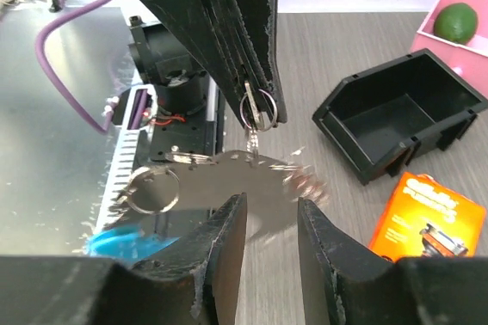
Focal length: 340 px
The vertical direction in the picture that takes the orange packet at (427, 220) to the black bin at (404, 108) is up.
Looking at the orange packet at (427, 220), you'd find the gripper off to the left in this shot.
Increasing the gripper's distance from the black bin at (404, 108) requires a lateral move to the left.
